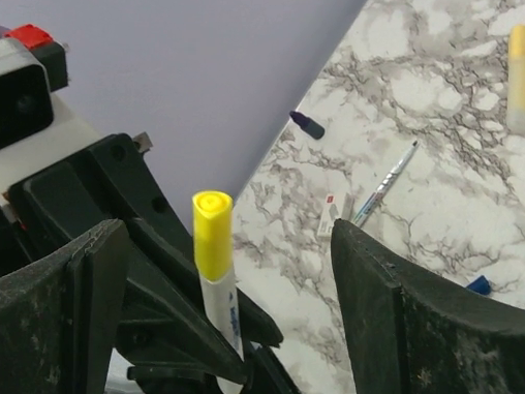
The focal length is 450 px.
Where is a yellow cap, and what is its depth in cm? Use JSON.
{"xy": [213, 202], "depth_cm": 13.7}
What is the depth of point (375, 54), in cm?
62.3
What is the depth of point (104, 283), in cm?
12.3
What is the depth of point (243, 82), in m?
0.719
